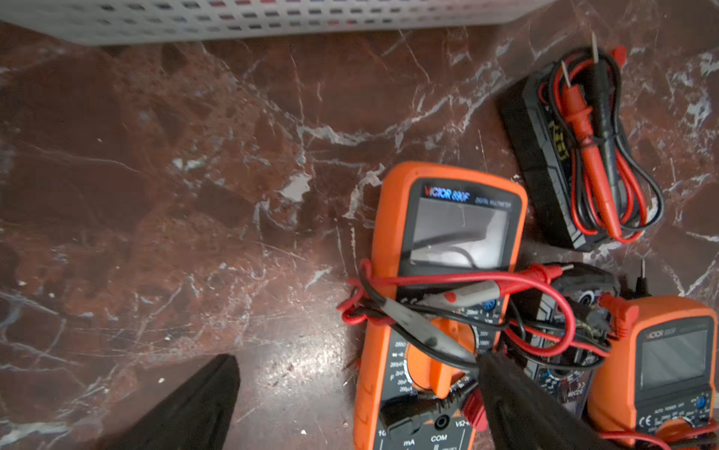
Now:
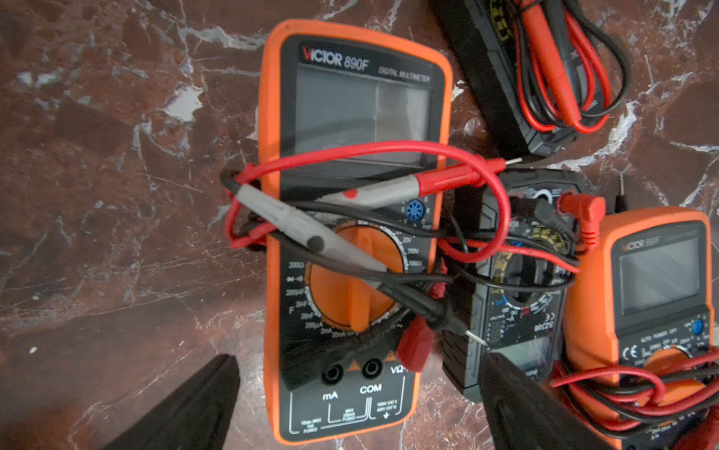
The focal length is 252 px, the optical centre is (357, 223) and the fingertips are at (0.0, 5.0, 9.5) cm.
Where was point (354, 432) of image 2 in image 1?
out of view
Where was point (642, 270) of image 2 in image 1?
[660, 354]
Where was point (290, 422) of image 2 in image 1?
out of view
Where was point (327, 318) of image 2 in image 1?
[416, 384]
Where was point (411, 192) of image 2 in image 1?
[493, 296]
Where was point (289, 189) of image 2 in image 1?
[402, 289]
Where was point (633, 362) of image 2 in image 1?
[647, 429]
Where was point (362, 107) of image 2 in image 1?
[459, 225]
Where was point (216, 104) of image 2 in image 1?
[321, 189]
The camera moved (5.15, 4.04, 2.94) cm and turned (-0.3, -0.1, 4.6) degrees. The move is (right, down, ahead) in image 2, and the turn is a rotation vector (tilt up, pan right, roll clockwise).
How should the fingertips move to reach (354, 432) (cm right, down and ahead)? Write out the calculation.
Match in image 1: out of view, so can't triangulate
Estimated depth ≈ 12.3 cm
Right of the camera ≈ -0.1 cm
Down from the camera ≈ 9.6 cm
From the fingertips = (right, down, depth) - fingertips = (-0.1, 9.6, 12.3) - (0.0, 5.0, 9.5) = (-0.1, 4.6, 2.8) cm
Would the fingertips close on that exact spot? no
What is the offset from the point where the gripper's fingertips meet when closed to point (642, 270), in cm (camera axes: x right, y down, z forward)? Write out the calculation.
Match in image 1: (660, 354)
Lens distortion: small, but non-square pixels can throw off triangulation
Estimated depth ≈ 13.8 cm
Right of the camera ≈ 15.7 cm
Down from the camera ≈ 2.4 cm
From the fingertips = (right, down, depth) - fingertips = (15.7, 2.4, 13.8) - (0.0, 5.0, 9.5) = (15.7, -2.6, 4.3) cm
Would the fingertips close on that exact spot? no
